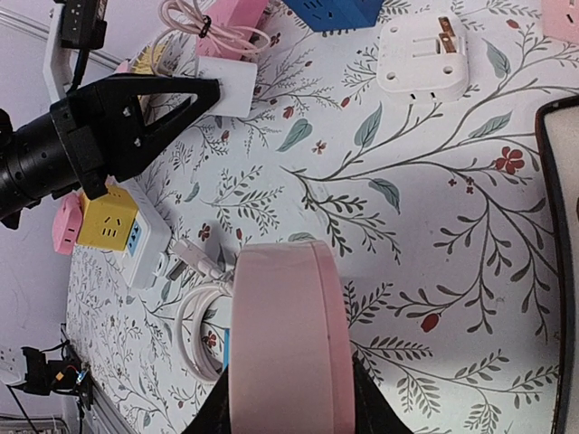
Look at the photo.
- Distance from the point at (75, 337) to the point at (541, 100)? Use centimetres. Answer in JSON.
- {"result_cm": 78.6}
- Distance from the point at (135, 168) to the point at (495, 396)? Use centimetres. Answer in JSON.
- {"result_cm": 24.1}
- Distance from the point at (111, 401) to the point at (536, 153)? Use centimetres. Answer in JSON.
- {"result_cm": 56.5}
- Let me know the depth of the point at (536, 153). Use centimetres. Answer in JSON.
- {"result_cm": 12.1}
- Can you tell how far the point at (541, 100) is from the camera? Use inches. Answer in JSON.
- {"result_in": 4.8}
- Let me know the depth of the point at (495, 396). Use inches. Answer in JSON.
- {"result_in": 4.3}
